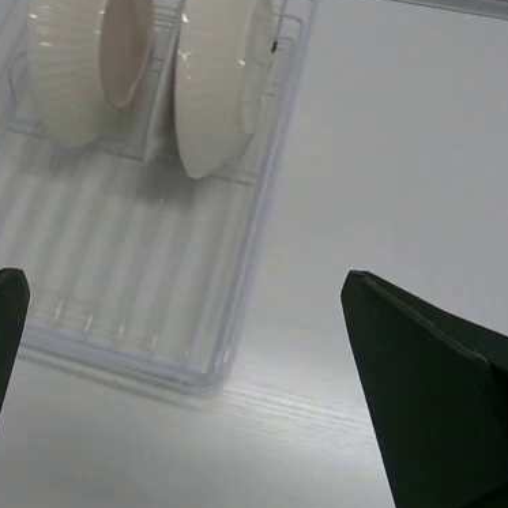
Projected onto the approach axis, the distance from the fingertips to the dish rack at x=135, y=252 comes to 221 mm.
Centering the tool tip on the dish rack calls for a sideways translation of 47 mm left.
